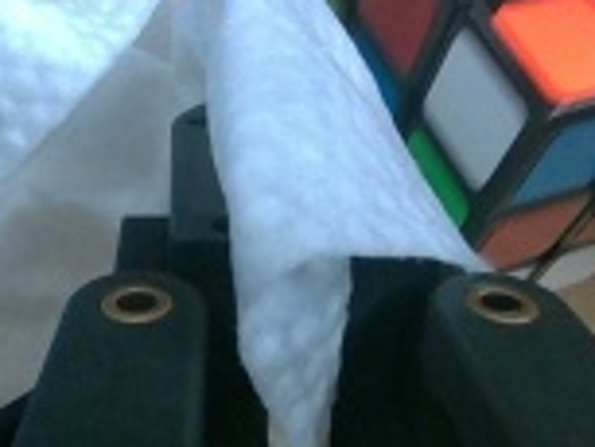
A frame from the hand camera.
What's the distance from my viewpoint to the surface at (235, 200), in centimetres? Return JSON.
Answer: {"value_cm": 7.8}
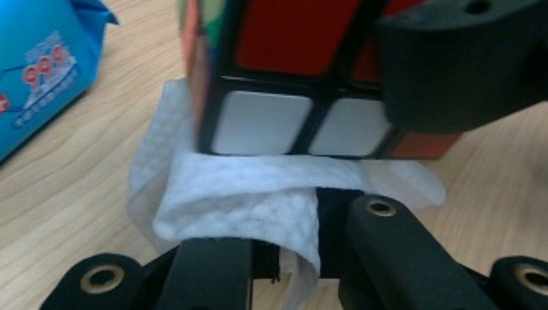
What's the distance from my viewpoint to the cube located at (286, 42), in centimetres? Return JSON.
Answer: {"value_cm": 4.3}
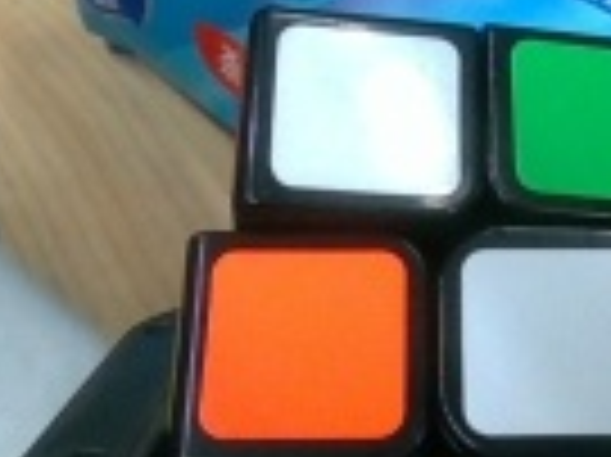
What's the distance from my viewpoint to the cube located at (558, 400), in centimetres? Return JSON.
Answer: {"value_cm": 6.2}
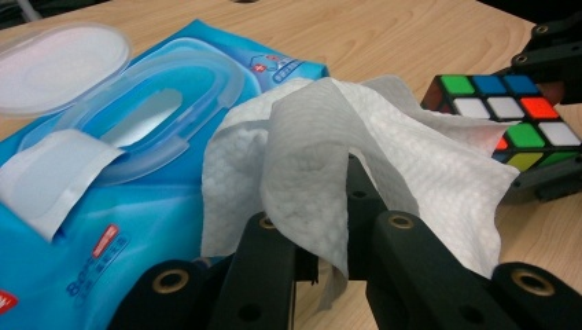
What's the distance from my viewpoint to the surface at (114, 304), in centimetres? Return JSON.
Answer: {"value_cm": 9.9}
